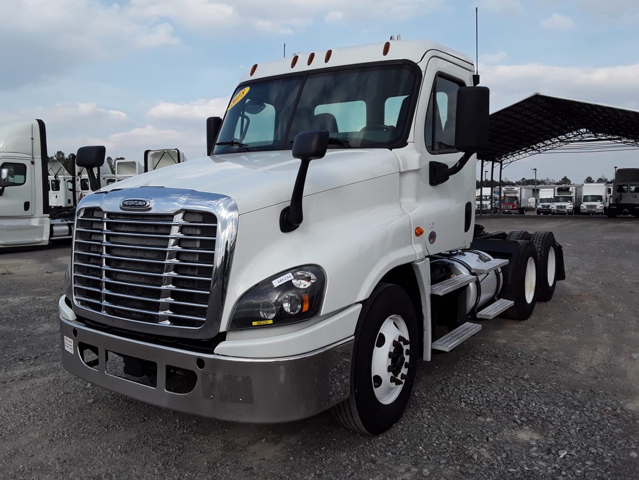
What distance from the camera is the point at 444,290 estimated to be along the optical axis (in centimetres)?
415

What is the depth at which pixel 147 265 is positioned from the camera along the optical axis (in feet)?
9.95

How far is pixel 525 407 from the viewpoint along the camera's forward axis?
3.99 meters

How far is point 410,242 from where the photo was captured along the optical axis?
149 inches

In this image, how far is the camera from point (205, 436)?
3.58 m

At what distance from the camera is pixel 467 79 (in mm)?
4947

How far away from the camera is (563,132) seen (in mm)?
40434

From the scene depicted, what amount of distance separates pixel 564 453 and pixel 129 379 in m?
2.88

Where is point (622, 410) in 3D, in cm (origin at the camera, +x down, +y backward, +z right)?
(128, -394, 227)

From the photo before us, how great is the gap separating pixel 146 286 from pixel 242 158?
55.7 inches

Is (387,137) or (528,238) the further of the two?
(528,238)

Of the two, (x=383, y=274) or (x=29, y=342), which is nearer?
(x=383, y=274)

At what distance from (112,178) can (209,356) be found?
20.7 meters

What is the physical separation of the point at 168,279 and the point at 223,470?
1207 millimetres

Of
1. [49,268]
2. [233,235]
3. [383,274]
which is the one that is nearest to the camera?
[233,235]

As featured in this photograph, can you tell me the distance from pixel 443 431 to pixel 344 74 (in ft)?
9.20

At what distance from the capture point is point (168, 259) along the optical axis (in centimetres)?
292

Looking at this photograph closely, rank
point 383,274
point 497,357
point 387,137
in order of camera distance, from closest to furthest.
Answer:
point 383,274
point 387,137
point 497,357

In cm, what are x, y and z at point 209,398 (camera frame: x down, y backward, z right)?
(85, -283, -59)

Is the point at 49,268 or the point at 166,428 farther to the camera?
the point at 49,268

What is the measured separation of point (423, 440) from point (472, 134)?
6.96 feet

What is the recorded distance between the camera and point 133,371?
3146mm

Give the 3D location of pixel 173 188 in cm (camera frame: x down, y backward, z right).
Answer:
(-30, -308, -85)
